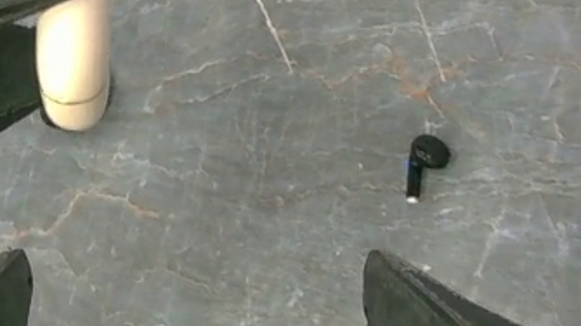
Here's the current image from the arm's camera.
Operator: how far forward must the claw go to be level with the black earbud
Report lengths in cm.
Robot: 12.8 cm
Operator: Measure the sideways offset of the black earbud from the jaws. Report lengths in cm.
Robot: Right: 10.6 cm
